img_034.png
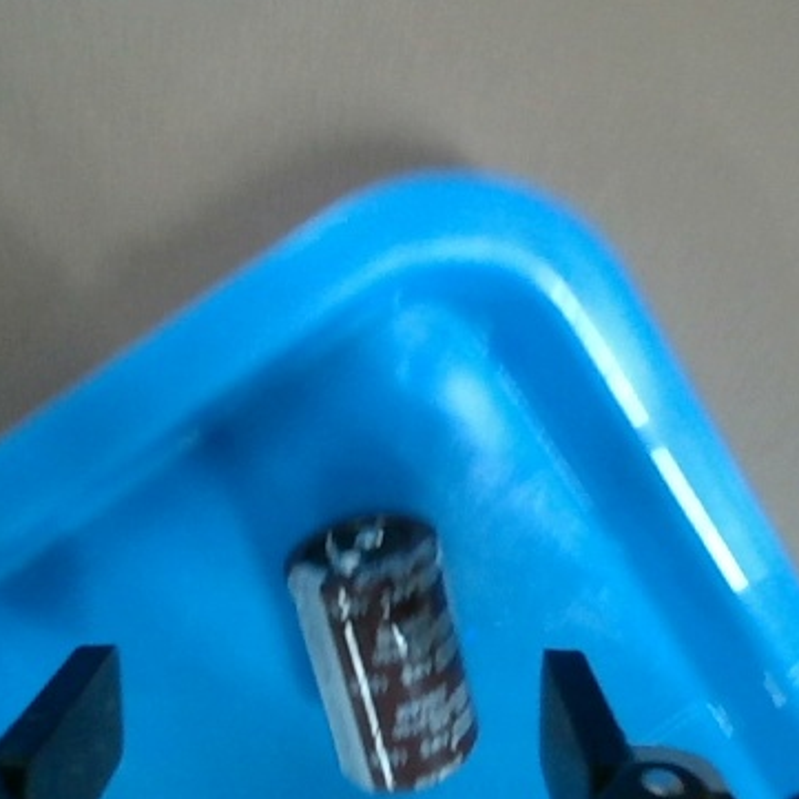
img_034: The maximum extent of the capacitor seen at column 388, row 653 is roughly 5 cm.
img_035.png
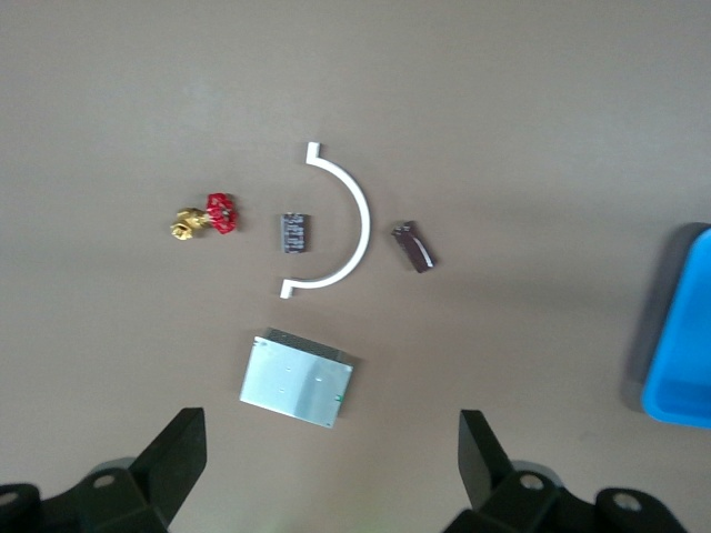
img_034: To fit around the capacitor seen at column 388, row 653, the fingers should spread 3 cm.
